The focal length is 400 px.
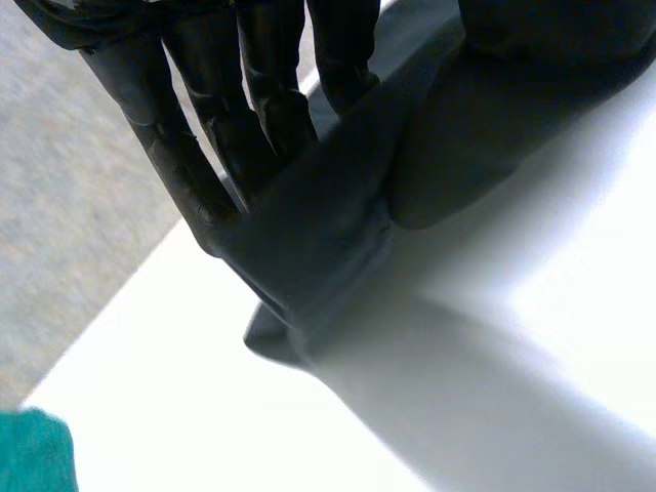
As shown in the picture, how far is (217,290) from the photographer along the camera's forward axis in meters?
0.415

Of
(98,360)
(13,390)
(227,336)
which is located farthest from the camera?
(13,390)

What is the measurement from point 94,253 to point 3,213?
0.124 metres

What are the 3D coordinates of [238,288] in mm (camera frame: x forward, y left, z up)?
(392, 88, -38)

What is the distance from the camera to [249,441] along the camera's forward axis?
0.855 ft

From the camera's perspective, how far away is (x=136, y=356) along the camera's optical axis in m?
0.446

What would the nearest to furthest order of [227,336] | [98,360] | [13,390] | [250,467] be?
[250,467], [227,336], [98,360], [13,390]

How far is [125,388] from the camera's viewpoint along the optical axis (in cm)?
41.4

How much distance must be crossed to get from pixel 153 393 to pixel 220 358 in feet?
0.302

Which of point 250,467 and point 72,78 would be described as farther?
point 72,78

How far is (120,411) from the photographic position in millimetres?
389

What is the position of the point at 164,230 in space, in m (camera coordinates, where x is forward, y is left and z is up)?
(0.666, 0.273, 0.032)

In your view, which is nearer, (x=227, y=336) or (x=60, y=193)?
(x=227, y=336)

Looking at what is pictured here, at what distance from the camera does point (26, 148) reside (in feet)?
1.789

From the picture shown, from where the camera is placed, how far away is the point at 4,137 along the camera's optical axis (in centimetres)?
53.1

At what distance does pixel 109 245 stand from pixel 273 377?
47.1cm

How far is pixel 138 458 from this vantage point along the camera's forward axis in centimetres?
32.3

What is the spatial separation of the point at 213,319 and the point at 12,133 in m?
0.413

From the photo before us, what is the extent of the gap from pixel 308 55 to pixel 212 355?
0.585m

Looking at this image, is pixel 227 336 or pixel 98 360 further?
pixel 98 360

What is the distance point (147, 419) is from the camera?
35.0cm

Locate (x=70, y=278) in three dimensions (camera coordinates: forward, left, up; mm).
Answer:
(609, 395, -44)

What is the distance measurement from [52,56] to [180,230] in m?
0.285
